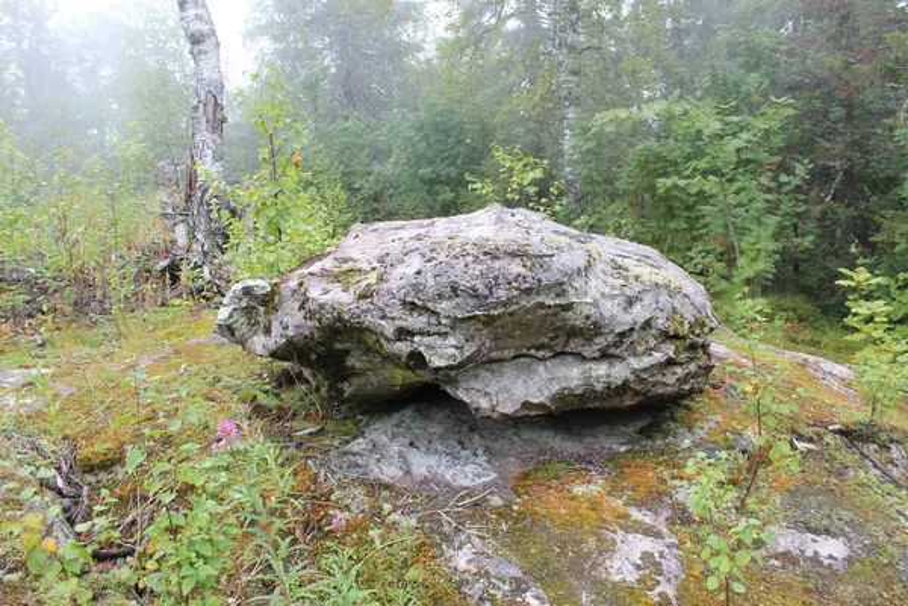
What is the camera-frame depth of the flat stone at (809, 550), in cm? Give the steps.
Opposite edges: (771, 537), (851, 555)
Real size across the line of sight: about 33.6 cm
Size in pixels = sqrt((851 - 771)^2 + (555 - 537)^2) = 82 px
Focal length: about 490 px
Distance = focal length * real size / size in pixels = 490 * 33.6 / 82 = 200.8 cm
